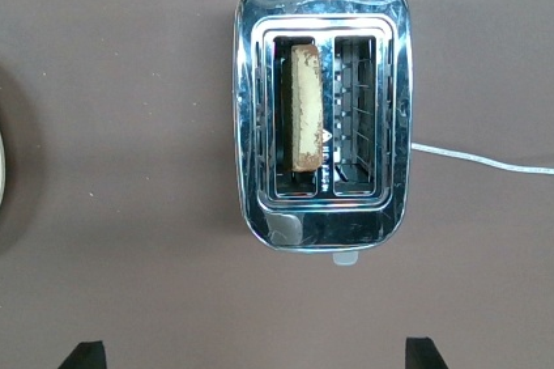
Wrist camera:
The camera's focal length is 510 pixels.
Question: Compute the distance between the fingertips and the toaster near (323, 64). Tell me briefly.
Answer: It's 30.8 cm.

